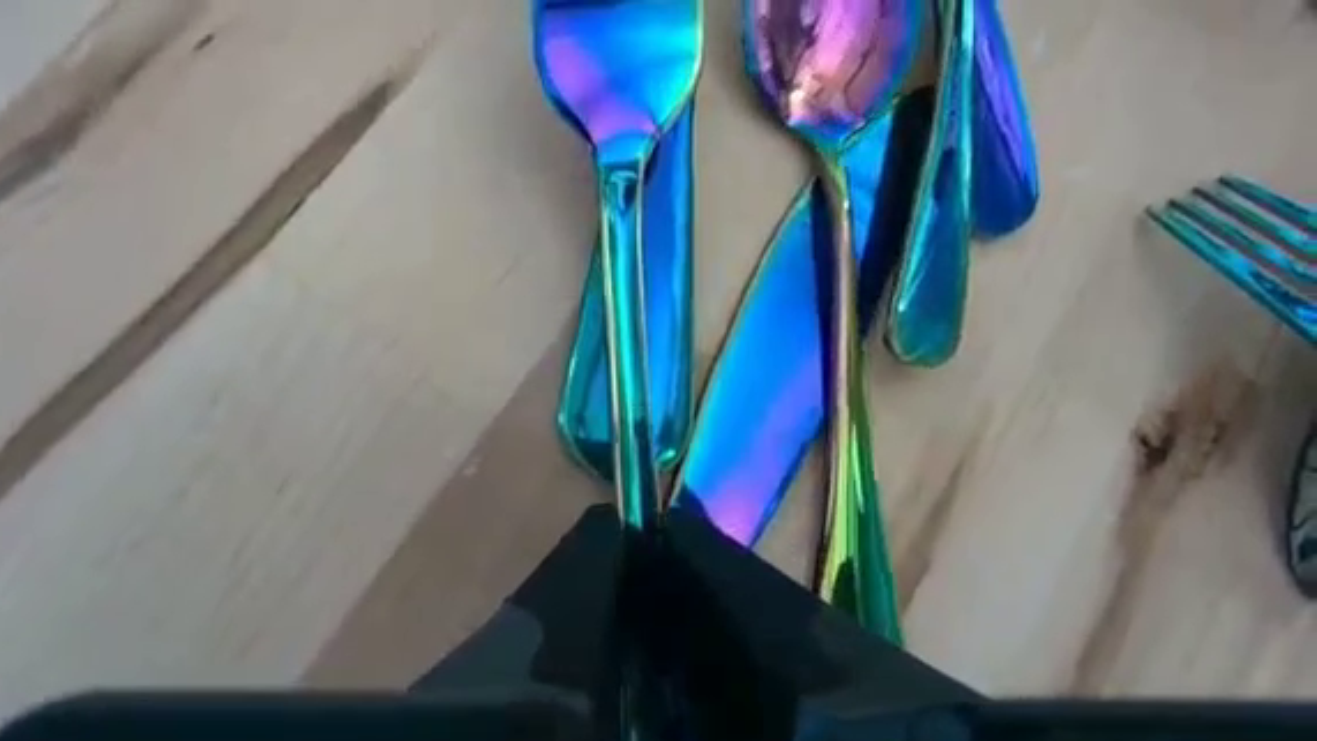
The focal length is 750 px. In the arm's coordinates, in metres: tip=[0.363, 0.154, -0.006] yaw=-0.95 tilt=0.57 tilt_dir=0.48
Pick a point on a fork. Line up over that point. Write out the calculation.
Fork: at (616, 139)
Spot straight below the gripper: (640, 541)
Error right in the image ≈ -0.007 m
Error up in the image ≈ 0.054 m
Image right, in the arm's axes = (cos(yaw), sin(yaw)) = (cos(-0.95), sin(-0.95)) = (0.582, -0.813)
Image up, in the arm's axes = (-sin(yaw), cos(yaw)) = (0.813, 0.582)
Move = error right · image right + error up · image up = -0.007 · (0.582, -0.813) + 0.054 · (0.813, 0.582) = (0.040, 0.037) m
New position = tip + move = (0.363, 0.154) + (0.040, 0.037) = (0.403, 0.191) m
Length of the move = √(0.040² + 0.037²) = 0.054 m
Lined up before moving (within 0.02 m)? 0.054 ≥ 0.02, so no
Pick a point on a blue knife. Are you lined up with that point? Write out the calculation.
Blue knife: at (757, 395)
Spot straight below the gripper: (640, 541)
Error right in the image ≈ 0.016 m
Error up in the image ≈ 0.021 m
Image right, in the arm's axes = (cos(yaw), sin(yaw)) = (cos(-0.95), sin(-0.95)) = (0.582, -0.813)
Image up, in the arm's axes = (-sin(yaw), cos(yaw)) = (0.813, 0.582)
Move = error right · image right + error up · image up = 0.016 · (0.582, -0.813) + 0.021 · (0.813, 0.582) = (0.026, -0.001) m
New position = tip + move = (0.363, 0.154) + (0.026, -0.001) = (0.389, 0.153) m
Length of the move = √(0.026² + (-0.001)²) = 0.026 m
Lined up (within 0.02 m)? 0.026 ≥ 0.02, so no
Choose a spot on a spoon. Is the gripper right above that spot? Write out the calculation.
Spoon: at (833, 93)
Spot straight below the gripper: (640, 541)
Error right in the image ≈ 0.029 m
Error up in the image ≈ 0.069 m
Image right, in the arm's axes = (cos(yaw), sin(yaw)) = (cos(-0.95), sin(-0.95)) = (0.582, -0.813)
Image up, in the arm's axes = (-sin(yaw), cos(yaw)) = (0.813, 0.582)
Move = error right · image right + error up · image up = 0.029 · (0.582, -0.813) + 0.069 · (0.813, 0.582) = (0.073, 0.017) m
New position = tip + move = (0.363, 0.154) + (0.073, 0.017) = (0.436, 0.171) m
Length of the move = √(0.073² + 0.017²) = 0.075 m
Lined up (within 0.02 m)? 0.075 ≥ 0.02, so no
